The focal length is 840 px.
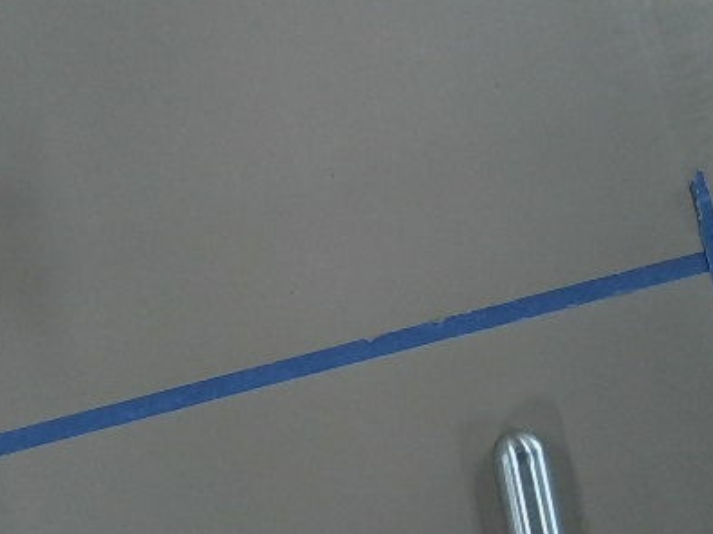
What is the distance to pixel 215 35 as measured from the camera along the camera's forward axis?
39.3cm

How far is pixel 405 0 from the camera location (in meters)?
0.40

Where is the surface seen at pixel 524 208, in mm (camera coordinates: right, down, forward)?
(78, -27, 392)

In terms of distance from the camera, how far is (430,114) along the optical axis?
394 millimetres

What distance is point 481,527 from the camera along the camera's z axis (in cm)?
37.9

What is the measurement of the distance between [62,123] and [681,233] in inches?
11.49

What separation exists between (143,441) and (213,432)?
0.03 meters

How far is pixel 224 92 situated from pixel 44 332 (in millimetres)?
138

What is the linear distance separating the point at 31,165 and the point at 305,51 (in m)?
0.14

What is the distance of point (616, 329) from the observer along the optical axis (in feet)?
1.28

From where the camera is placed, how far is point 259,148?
389 millimetres

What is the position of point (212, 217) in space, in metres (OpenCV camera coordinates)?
(-0.067, -0.023, 0.386)

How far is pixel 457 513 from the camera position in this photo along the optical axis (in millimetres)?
379

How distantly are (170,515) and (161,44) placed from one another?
217 millimetres

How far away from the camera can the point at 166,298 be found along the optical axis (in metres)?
0.38

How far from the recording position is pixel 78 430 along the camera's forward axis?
0.38 meters

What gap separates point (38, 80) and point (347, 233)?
0.16 metres

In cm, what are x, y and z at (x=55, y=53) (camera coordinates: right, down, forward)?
(-14.1, -10.0, 38.9)
